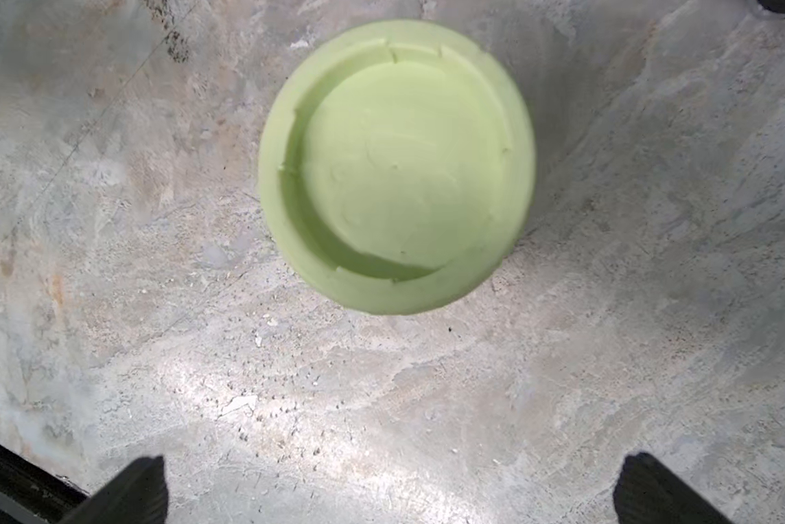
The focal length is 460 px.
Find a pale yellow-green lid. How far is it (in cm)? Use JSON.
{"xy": [395, 141], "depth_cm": 13.8}
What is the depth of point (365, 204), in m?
0.138
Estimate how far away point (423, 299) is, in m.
0.128
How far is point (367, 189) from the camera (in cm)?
13.8
